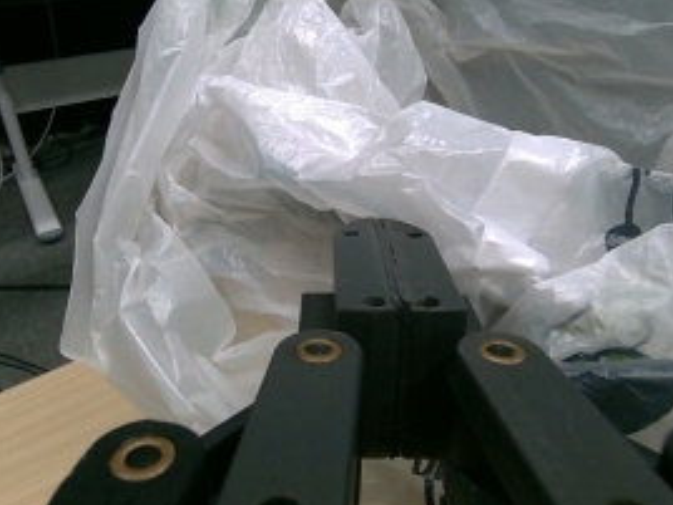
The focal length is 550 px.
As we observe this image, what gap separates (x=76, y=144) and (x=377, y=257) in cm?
223.8

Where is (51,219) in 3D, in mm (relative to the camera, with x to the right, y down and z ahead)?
(-843, -97, 1598)

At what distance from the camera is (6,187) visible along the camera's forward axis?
1794mm

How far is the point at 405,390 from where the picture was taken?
0.271 ft

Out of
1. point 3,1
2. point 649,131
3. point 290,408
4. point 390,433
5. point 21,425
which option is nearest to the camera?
point 290,408

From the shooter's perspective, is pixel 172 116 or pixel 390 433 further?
pixel 172 116

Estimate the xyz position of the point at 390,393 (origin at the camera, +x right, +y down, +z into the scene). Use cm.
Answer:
(0.8, 2.1, 8.3)

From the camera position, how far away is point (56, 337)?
4.211 ft

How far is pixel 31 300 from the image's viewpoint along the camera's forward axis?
137.4 cm

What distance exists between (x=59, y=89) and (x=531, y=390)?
197.6 cm

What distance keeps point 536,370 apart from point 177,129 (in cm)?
12.7

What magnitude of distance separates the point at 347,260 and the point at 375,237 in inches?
0.57

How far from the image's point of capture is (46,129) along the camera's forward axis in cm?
184.0

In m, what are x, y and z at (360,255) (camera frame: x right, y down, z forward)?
(0.004, 0.000, 0.097)

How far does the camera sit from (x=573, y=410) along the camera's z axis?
0.205 ft

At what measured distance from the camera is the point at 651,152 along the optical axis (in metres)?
0.19

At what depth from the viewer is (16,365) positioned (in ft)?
3.97

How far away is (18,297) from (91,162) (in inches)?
28.88

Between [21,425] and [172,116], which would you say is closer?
[172,116]

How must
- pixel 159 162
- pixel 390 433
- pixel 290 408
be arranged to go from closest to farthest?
pixel 290 408
pixel 390 433
pixel 159 162

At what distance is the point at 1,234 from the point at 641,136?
1.77 meters

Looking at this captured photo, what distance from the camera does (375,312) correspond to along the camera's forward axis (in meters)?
0.08

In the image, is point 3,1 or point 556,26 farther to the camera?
point 3,1
